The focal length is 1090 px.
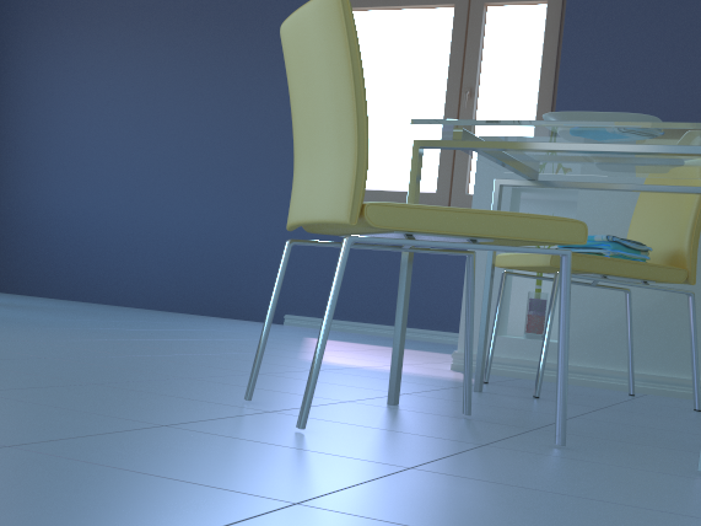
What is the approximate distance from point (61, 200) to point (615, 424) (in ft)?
17.7

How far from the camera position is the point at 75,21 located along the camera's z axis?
23.4 feet

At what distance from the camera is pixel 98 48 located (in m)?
7.04

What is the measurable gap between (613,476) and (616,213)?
81.2 inches

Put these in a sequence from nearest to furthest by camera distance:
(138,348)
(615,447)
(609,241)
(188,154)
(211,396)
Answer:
(615,447)
(211,396)
(609,241)
(138,348)
(188,154)

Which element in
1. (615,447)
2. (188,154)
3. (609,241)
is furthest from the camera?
(188,154)

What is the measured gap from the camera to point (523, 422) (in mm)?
2211

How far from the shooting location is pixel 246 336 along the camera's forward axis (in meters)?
4.61

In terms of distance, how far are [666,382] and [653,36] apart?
2.78m

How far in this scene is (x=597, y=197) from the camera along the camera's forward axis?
11.7 ft

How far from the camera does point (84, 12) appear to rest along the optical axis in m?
7.10

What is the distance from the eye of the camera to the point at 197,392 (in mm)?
2119

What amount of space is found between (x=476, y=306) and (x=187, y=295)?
10.8ft

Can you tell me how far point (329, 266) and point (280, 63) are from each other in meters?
1.26

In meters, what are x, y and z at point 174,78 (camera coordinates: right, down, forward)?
(-1.10, -1.16, 6.80)

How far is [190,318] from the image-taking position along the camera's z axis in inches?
234

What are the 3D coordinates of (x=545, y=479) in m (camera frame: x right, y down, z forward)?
(0.26, 0.29, 1.48)

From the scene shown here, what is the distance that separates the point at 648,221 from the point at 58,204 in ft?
15.7

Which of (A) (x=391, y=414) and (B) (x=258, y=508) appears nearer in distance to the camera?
(B) (x=258, y=508)

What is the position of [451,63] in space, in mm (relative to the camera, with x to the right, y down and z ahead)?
(548, -1099, 6152)

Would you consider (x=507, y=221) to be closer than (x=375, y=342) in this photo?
Yes

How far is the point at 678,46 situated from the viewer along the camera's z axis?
18.6 feet

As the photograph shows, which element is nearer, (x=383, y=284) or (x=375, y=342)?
(x=375, y=342)
